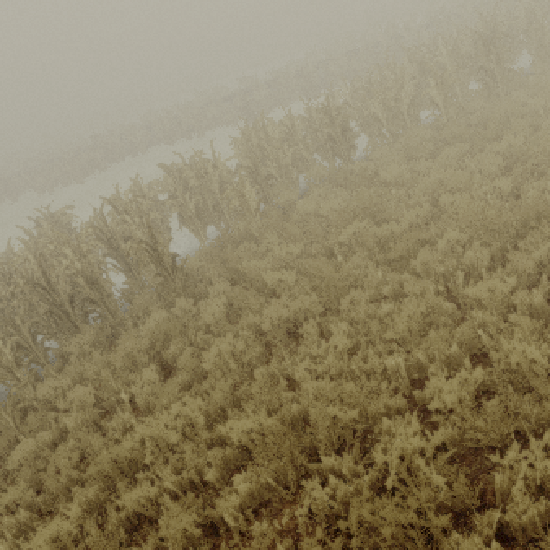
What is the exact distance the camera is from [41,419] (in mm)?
7755

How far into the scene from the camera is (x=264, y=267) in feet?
30.9

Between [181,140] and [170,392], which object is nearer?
[170,392]

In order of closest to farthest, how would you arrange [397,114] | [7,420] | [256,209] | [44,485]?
1. [44,485]
2. [7,420]
3. [256,209]
4. [397,114]

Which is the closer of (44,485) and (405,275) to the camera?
(44,485)

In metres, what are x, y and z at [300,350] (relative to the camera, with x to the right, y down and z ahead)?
(0.35, 1.00, 6.80)

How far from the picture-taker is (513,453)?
3841mm

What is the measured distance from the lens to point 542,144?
8.62m

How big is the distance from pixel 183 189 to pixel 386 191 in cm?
601

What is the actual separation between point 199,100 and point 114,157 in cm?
799

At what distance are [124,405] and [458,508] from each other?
4.60 metres

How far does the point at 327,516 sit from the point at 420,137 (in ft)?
32.1

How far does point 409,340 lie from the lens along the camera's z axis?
595cm

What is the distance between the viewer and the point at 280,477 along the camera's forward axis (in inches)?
197

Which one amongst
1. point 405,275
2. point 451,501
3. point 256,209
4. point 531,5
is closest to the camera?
point 451,501

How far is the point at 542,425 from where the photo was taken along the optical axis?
447 cm

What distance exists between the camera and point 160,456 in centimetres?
601

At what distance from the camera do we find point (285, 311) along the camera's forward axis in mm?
7138

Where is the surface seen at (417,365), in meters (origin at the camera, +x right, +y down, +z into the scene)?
(1.59, 1.00, 5.65)

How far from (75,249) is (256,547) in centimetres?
761

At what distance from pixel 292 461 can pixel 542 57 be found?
13205 mm

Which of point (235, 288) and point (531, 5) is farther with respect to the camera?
point (531, 5)

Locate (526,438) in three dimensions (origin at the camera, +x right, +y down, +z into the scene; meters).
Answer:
(2.26, 1.47, 4.50)
